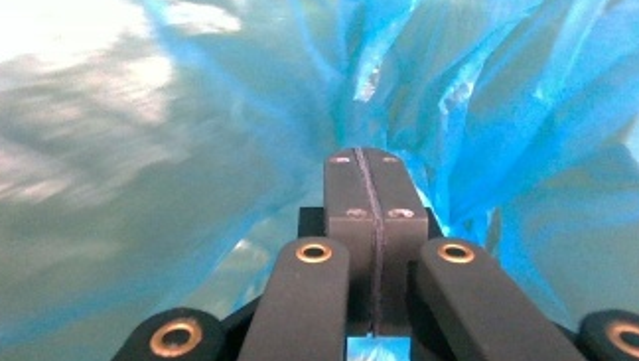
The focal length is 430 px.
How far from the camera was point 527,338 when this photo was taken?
5.8 cm

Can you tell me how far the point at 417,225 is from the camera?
84 mm

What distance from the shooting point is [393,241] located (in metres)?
0.085

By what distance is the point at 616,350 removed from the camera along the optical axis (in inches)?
2.23

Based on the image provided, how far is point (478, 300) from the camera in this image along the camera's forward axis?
0.064 meters

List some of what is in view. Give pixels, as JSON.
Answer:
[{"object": "blue bag liner", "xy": [460, 52]}]
